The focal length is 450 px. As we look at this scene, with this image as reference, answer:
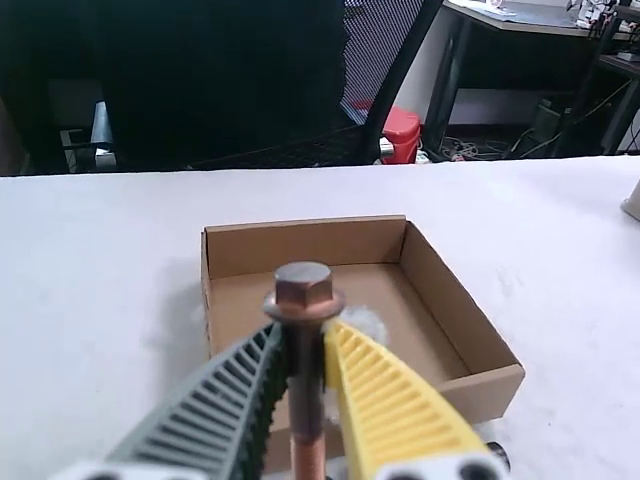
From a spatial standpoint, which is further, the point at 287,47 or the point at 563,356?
the point at 287,47

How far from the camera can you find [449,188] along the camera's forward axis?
18.24 inches

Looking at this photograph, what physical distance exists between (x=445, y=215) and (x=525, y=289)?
10.6 centimetres

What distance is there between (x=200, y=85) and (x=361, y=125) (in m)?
0.256

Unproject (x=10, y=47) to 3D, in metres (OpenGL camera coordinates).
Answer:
(-0.782, 0.486, -1.131)

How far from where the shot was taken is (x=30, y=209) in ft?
1.178

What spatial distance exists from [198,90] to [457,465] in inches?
22.65

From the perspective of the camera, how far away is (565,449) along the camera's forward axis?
238 millimetres

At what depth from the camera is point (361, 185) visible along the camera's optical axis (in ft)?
1.474

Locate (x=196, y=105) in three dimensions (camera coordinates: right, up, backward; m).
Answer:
(-0.161, 0.175, -0.586)

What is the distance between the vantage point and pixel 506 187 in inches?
18.85

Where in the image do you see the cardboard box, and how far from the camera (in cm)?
[452,330], 28.7 cm

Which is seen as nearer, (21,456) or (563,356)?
(21,456)

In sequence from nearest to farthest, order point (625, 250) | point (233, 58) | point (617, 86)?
point (625, 250) → point (233, 58) → point (617, 86)

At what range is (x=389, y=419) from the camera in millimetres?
86

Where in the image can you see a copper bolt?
(303, 292)

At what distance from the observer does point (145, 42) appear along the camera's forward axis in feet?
1.692

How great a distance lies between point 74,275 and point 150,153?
14.14 inches

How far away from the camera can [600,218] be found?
0.445 m
